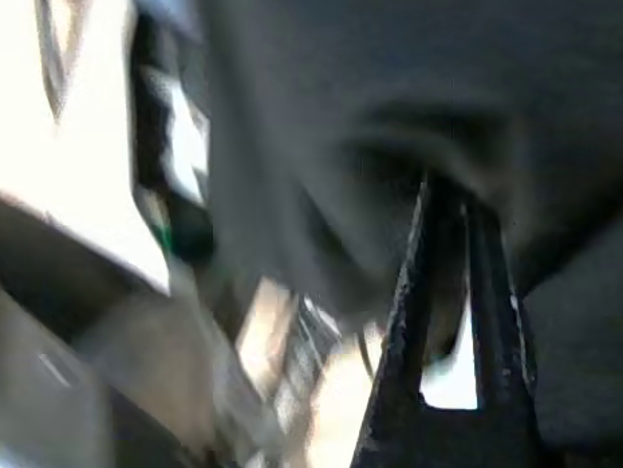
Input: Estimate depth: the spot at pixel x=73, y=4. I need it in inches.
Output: 27.8 inches
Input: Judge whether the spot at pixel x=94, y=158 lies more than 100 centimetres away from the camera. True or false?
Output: False
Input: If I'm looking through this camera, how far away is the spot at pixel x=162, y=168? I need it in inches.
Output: 30.0 inches
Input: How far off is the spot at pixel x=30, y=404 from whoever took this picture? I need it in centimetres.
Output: 31.5 centimetres
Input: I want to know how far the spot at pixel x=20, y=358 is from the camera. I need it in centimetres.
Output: 33.5 centimetres
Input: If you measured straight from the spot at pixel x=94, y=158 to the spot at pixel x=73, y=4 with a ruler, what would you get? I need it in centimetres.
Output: 12.9 centimetres
